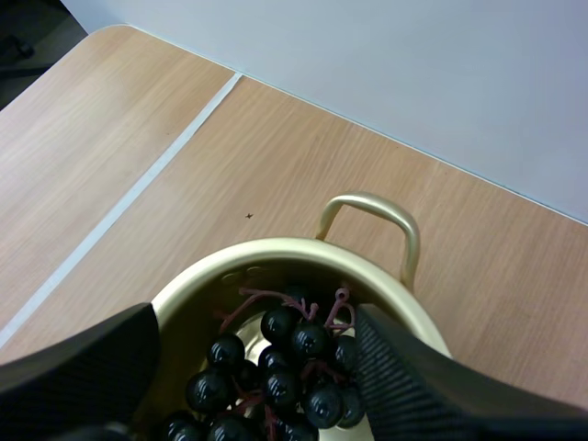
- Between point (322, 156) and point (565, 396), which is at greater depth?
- Point (322, 156)
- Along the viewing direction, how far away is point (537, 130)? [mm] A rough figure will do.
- About 197 millimetres
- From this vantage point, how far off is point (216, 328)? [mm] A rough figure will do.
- About 210 millimetres
